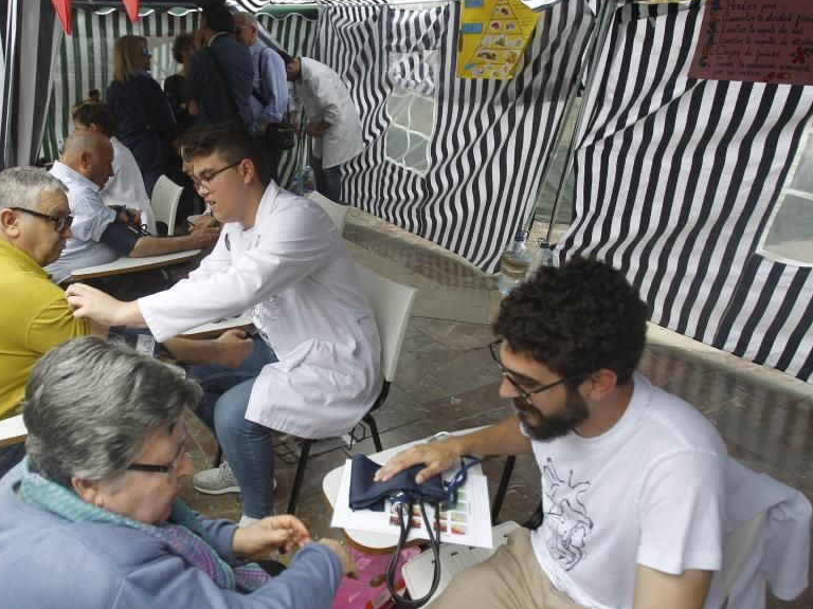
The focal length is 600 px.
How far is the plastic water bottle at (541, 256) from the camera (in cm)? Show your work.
Edges: (540, 240), (530, 277)
Actual size ~ 29.0 cm
Apparent size = sqrt((540 - 530)**2 + (277 - 240)**2) = 38 px
Depth = focal length * actual size / apparent size = 600 * 29.0 / 38 = 457.9 cm
